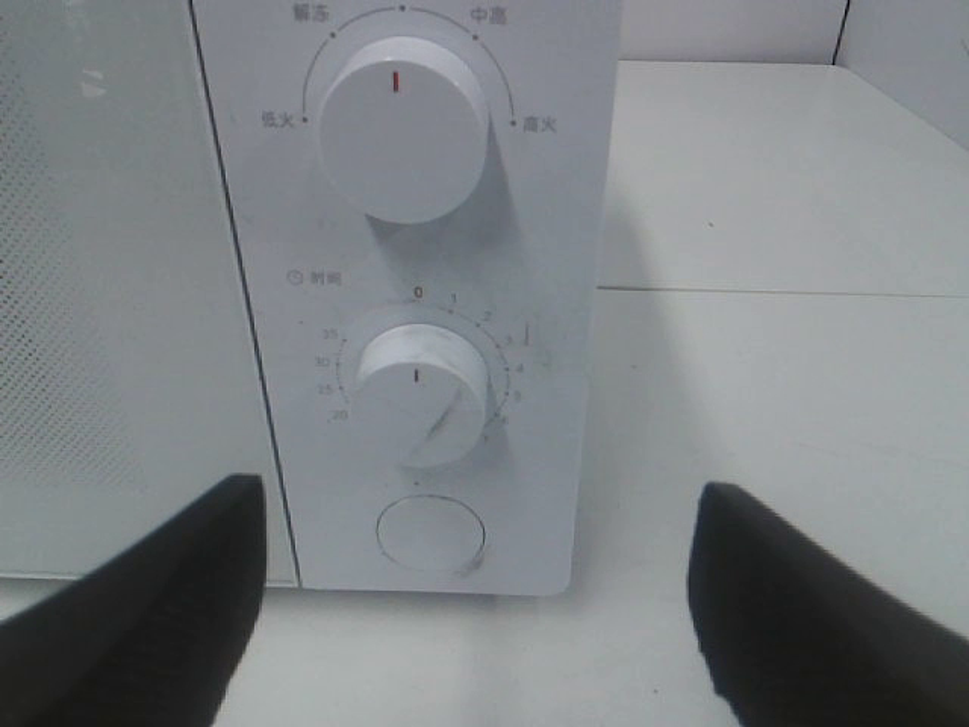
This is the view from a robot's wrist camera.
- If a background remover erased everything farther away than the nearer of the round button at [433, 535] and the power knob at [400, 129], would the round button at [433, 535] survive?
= no
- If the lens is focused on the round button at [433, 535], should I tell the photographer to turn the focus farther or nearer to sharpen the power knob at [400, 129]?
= nearer
